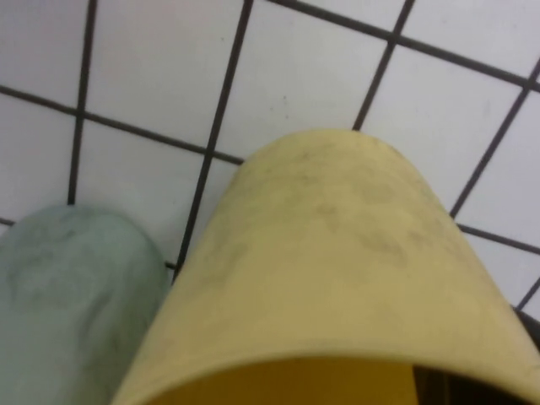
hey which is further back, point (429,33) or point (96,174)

Point (96,174)

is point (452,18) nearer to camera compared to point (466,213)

Yes

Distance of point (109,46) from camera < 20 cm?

Yes

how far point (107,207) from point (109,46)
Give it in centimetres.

5.5 cm

